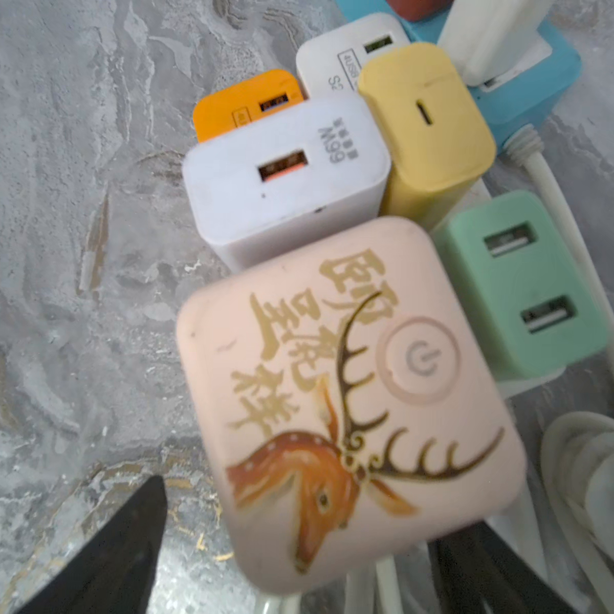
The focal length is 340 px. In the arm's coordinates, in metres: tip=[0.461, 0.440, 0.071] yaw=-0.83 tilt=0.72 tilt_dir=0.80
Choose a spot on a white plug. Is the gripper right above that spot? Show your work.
White plug: at (286, 180)
Going straight down, the gripper lands at: (301, 498)
Error right in the picture ≈ -0.003 m
Error up in the picture ≈ 0.074 m
Picture right, in the arm's axes = (cos(yaw), sin(yaw)) = (cos(-0.83), sin(-0.83)) = (0.675, -0.738)
Picture up, in the arm's axes = (-sin(yaw), cos(yaw)) = (0.738, 0.675)
Move = error right × picture right + error up × picture up = -0.003 × (0.675, -0.738) + 0.074 × (0.738, 0.675) = (0.053, 0.052) m
Goal = tip + move = (0.461, 0.440) + (0.053, 0.052) = (0.514, 0.492) m
Length of the move = √(0.053² + 0.052²) = 0.074 m
Lined up (within 0.02 m)? 0.074 ≥ 0.02, so no
